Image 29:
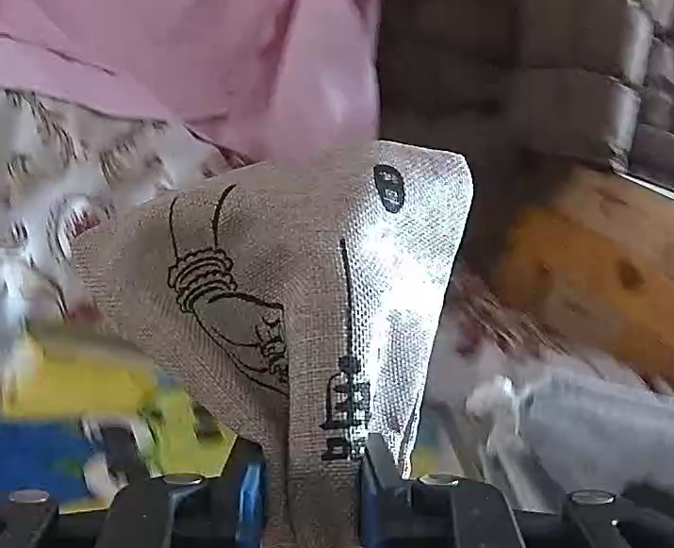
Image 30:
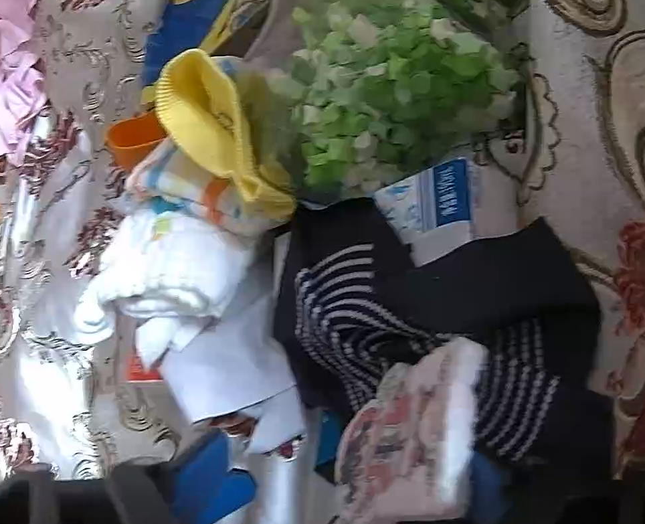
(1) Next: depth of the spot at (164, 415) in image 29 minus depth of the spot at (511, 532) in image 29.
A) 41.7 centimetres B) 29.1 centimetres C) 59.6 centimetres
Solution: A
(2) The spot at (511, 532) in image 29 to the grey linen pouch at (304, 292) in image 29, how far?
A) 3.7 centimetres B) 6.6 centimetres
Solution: B
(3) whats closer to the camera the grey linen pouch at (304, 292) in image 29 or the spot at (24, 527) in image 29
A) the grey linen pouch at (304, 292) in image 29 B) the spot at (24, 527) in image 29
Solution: B
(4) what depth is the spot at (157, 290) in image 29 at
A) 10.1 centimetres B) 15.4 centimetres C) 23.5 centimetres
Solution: B
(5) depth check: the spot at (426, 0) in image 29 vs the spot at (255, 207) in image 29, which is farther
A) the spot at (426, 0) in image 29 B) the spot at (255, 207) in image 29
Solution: A
